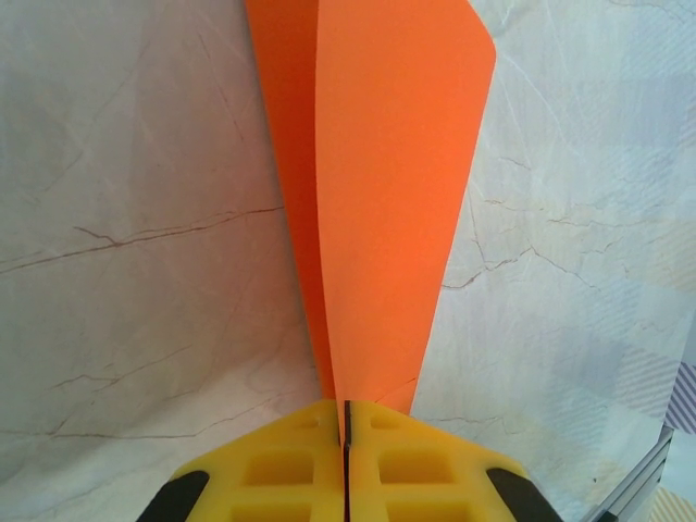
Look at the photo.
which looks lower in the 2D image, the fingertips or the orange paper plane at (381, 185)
The fingertips.
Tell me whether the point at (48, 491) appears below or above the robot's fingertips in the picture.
Below.
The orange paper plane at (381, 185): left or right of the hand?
Right.
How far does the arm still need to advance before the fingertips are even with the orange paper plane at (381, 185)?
Roughly 0.05m.
